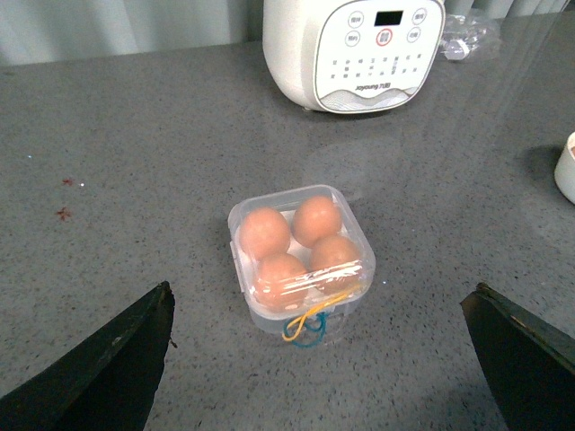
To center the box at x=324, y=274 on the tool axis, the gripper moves 0.018 m to the right and 0.088 m down.
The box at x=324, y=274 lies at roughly 0.250 m from the camera.
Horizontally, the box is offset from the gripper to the right.
